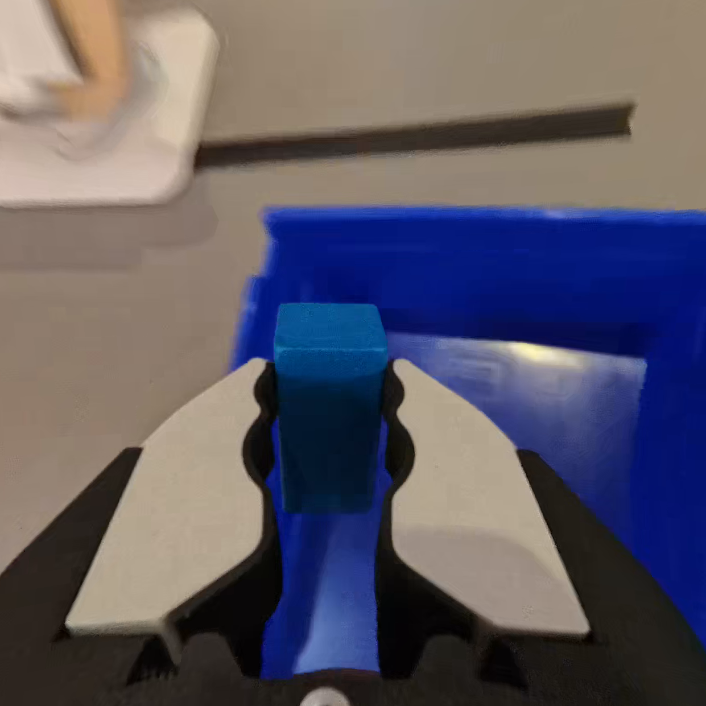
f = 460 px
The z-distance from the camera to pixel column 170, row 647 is 5.7 cm.
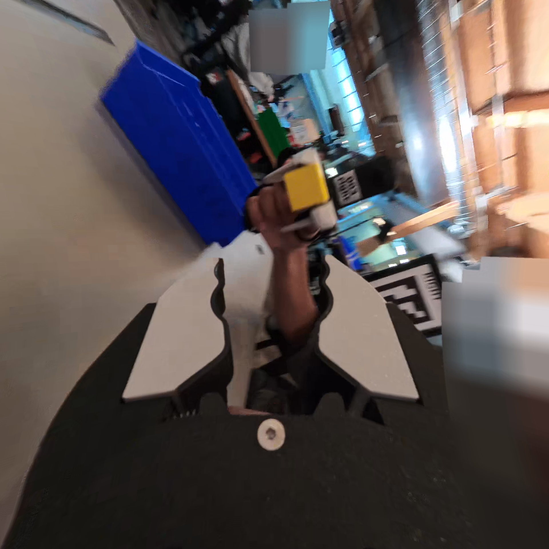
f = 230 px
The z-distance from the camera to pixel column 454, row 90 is 280.8 cm.
